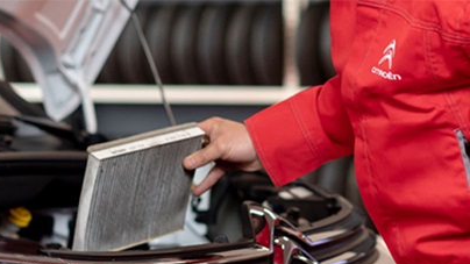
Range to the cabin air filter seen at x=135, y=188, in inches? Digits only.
75.9

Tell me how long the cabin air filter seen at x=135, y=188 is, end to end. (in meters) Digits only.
0.260

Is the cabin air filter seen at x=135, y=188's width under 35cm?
Yes

